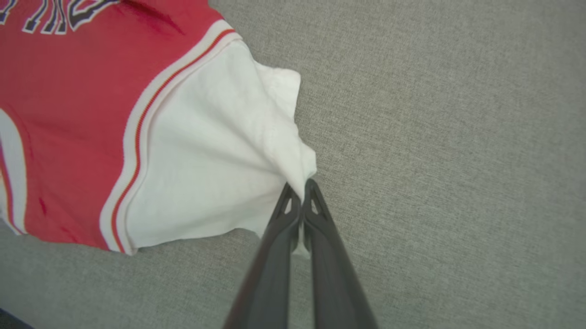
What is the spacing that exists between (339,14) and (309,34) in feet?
0.09

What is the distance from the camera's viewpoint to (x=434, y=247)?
134 mm

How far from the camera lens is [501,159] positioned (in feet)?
0.47

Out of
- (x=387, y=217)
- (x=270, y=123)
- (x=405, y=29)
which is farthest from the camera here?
(x=405, y=29)

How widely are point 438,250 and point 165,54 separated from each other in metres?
0.21

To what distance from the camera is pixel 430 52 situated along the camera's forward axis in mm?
155

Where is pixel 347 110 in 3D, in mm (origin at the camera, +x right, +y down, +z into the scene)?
(36, -35, 145)

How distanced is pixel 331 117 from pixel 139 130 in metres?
0.12

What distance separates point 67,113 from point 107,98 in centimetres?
2.8

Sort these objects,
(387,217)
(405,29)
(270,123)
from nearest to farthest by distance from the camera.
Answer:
(270,123)
(387,217)
(405,29)

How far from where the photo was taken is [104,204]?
0.13 meters

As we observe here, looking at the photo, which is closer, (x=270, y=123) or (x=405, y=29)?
(x=270, y=123)

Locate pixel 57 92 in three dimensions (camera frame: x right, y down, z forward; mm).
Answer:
(-152, -46, 139)

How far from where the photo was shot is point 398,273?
0.13 meters

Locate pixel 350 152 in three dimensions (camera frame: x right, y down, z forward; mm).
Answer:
(37, -7, 141)

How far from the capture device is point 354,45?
0.15 metres

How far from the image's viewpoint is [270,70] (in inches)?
5.55

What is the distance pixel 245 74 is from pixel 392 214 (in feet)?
0.40

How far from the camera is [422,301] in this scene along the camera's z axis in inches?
5.16

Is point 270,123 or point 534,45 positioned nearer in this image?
point 270,123

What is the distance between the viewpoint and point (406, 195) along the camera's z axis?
13.8 centimetres
